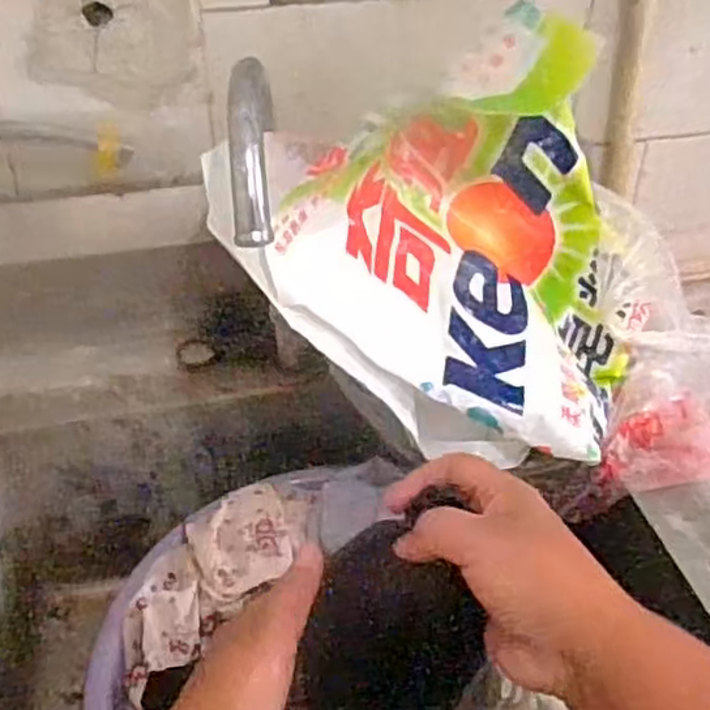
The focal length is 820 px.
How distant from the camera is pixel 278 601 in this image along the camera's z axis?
0.40 m

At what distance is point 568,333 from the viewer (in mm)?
628

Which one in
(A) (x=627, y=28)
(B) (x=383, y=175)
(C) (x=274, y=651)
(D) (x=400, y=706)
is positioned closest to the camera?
(C) (x=274, y=651)

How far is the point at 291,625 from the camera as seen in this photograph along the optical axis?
1.303 feet

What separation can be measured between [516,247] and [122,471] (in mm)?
364

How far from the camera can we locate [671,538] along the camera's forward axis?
1.739 ft

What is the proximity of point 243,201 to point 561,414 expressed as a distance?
26.3 centimetres

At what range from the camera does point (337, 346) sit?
52.8cm

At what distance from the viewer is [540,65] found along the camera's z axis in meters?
0.55

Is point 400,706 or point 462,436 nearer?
point 400,706

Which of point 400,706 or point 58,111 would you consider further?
point 58,111

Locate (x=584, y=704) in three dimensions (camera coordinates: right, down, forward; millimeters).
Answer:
(101, 153, 357)

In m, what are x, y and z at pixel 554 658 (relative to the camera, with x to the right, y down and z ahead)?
(0.089, 0.135, 0.363)

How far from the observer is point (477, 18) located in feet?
1.90

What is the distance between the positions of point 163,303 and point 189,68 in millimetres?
186

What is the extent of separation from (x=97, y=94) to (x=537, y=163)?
1.078ft

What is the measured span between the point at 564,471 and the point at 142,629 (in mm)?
313

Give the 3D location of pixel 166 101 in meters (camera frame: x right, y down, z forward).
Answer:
(-0.141, -0.190, 0.616)

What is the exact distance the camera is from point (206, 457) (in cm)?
68.8

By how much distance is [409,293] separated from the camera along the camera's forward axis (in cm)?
56.8

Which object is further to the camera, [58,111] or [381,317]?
[58,111]

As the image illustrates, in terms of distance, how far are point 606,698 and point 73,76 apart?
1.754ft

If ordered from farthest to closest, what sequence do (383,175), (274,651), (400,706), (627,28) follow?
(627,28)
(383,175)
(400,706)
(274,651)
